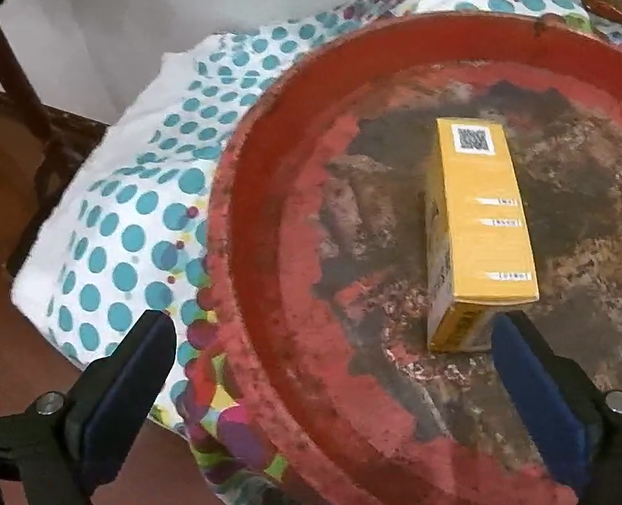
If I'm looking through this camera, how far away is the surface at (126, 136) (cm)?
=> 48.1 cm
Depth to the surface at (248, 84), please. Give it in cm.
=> 50.6 cm
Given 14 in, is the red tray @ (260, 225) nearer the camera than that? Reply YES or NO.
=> YES
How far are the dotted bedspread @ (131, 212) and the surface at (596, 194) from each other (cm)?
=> 35.8 cm
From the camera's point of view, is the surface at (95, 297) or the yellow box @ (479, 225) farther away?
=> the surface at (95, 297)
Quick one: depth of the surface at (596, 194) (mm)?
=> 199 mm
